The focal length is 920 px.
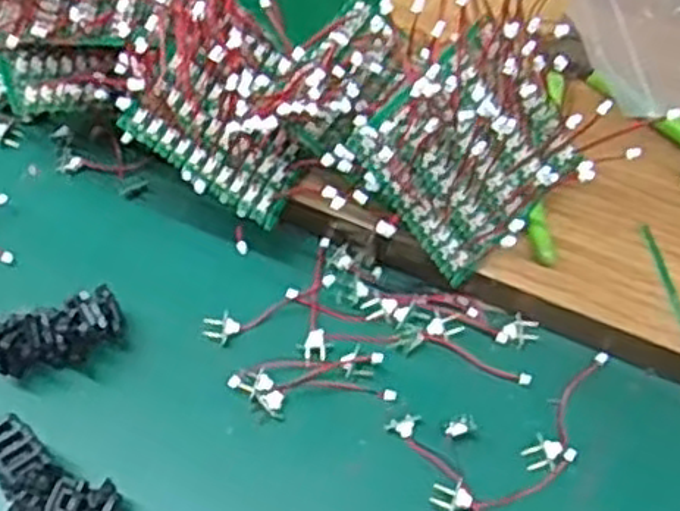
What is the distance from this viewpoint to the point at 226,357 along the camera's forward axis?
0.423m

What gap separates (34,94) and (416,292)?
0.676 feet

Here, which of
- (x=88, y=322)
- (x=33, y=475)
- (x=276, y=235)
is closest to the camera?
(x=33, y=475)

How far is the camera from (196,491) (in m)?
0.395

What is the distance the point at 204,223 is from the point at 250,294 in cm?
5.1

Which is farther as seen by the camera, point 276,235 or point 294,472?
point 276,235

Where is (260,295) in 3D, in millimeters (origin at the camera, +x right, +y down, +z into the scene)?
(-38, 19, 440)

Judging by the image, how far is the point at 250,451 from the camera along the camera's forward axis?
401 millimetres

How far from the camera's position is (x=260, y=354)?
422 mm

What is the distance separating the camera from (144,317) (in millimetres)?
441

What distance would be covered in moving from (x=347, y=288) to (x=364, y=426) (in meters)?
0.069

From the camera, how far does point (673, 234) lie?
16.65 inches

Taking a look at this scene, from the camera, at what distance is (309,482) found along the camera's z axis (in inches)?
15.39

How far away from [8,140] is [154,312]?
14.0 centimetres

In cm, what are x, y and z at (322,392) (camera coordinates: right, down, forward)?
(-0.8, 6.1, 41.2)

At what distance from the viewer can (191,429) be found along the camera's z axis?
0.409 metres

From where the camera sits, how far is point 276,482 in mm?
392

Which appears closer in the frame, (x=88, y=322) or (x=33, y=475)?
(x=33, y=475)

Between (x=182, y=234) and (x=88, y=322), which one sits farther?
(x=182, y=234)

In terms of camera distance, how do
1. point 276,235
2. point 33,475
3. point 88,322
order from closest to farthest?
point 33,475, point 88,322, point 276,235

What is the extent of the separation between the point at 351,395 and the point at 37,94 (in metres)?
0.209

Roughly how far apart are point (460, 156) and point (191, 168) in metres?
0.119

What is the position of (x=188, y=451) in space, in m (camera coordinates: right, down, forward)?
(-0.067, 0.086, 0.404)
